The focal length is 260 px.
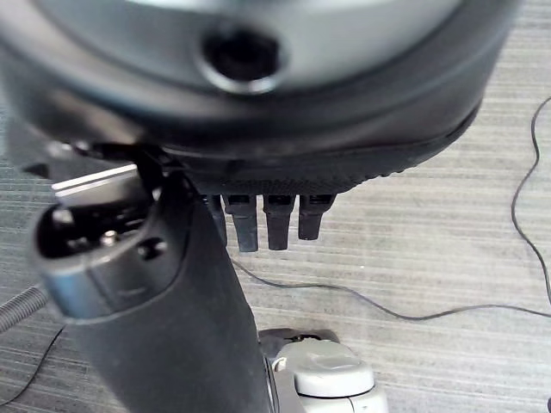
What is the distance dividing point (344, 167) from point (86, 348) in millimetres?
74

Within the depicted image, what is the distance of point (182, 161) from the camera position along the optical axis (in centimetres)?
6.1

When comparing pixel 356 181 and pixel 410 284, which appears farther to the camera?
pixel 410 284

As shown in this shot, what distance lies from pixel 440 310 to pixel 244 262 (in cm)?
39.9

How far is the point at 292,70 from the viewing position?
0.049 metres

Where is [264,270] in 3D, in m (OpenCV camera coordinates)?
(-0.021, 0.120, 0.563)

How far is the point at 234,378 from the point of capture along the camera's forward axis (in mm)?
81

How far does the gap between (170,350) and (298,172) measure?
5.5 centimetres

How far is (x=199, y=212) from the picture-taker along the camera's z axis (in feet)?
0.219

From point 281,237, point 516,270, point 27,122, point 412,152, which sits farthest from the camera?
point 516,270

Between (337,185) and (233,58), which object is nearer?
(233,58)

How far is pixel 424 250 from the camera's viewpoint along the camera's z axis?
1.731 ft

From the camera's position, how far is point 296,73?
0.164 ft

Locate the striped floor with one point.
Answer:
[431,258]

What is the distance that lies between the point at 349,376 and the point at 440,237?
41.0cm

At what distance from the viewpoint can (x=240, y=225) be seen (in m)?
0.143

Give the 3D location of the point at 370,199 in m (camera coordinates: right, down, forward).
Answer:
(0.211, -0.035, 0.571)

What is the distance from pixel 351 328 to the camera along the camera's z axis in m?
0.508
